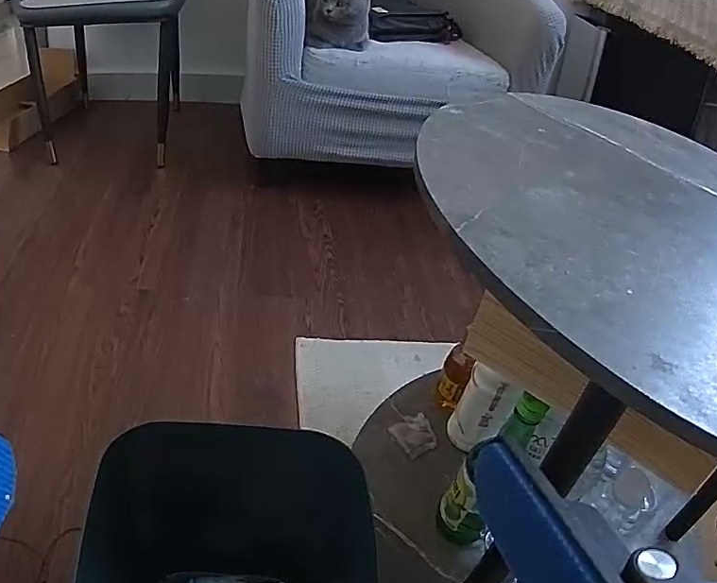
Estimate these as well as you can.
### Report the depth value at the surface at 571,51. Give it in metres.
1.716 m.

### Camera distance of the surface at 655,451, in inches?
16.3 in.

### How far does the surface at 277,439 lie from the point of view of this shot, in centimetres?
49.1 cm.

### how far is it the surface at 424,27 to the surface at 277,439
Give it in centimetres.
115.4 cm.

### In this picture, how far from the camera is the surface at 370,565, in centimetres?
41.4 cm.

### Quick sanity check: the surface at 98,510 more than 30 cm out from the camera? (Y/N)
Y.

